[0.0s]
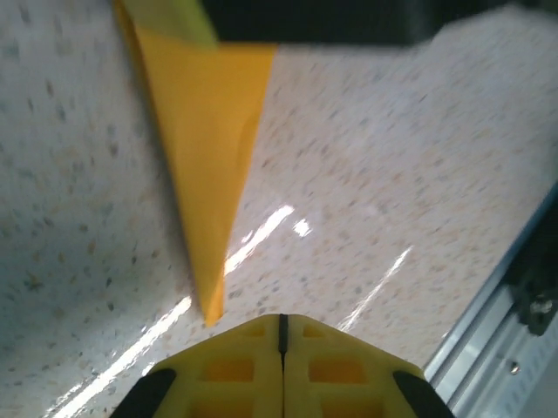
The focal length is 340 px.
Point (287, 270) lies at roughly 5.6 inches from the camera.
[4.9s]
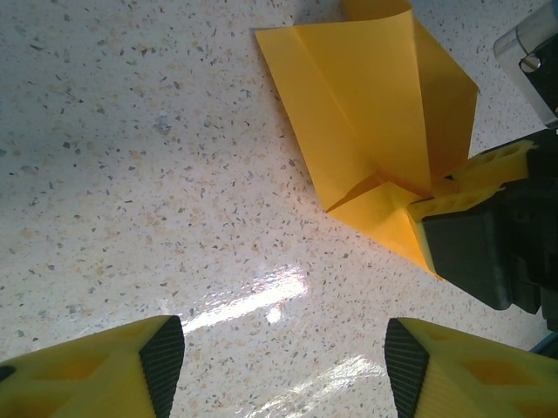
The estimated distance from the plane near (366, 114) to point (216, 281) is 4.8 inches.
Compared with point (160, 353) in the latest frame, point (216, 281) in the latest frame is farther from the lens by 4.0 inches.
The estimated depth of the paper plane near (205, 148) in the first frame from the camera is 4.5 inches.
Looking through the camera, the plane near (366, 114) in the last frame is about 7.3 inches away.
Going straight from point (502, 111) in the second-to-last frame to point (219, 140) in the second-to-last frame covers 7.4 inches.
